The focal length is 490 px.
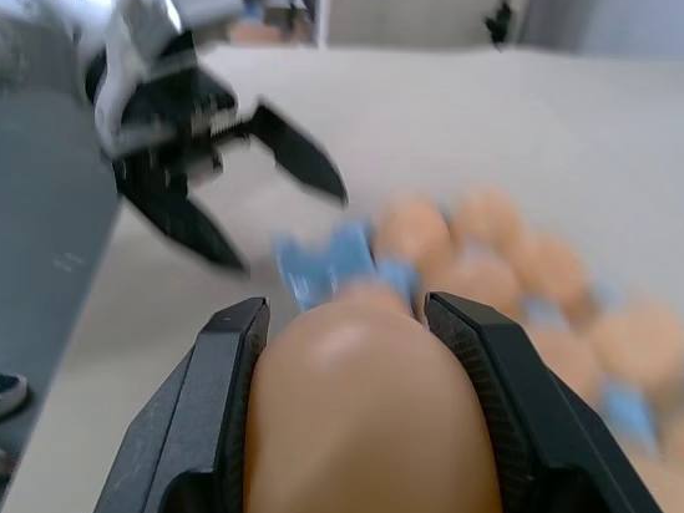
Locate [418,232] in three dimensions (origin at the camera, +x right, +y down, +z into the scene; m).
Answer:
(0.038, -0.012, 0.252)

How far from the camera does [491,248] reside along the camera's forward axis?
0.842 ft

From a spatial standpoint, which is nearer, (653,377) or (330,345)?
(330,345)

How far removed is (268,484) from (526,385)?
0.121 ft

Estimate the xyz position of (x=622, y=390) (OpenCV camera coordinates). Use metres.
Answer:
(0.111, 0.053, 0.196)

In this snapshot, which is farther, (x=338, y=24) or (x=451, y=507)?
(x=338, y=24)

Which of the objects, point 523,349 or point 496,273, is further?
point 496,273

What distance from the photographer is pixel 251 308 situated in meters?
0.090

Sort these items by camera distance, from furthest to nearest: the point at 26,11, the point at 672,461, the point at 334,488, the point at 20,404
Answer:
the point at 20,404
the point at 26,11
the point at 672,461
the point at 334,488

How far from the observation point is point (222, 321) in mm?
82

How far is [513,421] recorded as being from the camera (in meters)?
0.063

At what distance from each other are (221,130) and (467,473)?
23.3 cm

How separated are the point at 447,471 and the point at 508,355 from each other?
1.9cm

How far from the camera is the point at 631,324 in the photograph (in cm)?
22.2

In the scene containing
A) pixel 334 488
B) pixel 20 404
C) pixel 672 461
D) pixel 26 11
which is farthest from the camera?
pixel 20 404

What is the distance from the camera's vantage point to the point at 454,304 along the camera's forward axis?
0.089m

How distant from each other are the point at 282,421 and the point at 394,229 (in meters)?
0.195

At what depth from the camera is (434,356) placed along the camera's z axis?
0.246ft

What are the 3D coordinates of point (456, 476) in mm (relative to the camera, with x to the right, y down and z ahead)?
(15, 28, 63)

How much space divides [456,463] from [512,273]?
190 millimetres

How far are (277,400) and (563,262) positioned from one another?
0.724ft

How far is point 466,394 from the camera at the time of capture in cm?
7.2

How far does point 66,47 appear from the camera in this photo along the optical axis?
0.245 meters
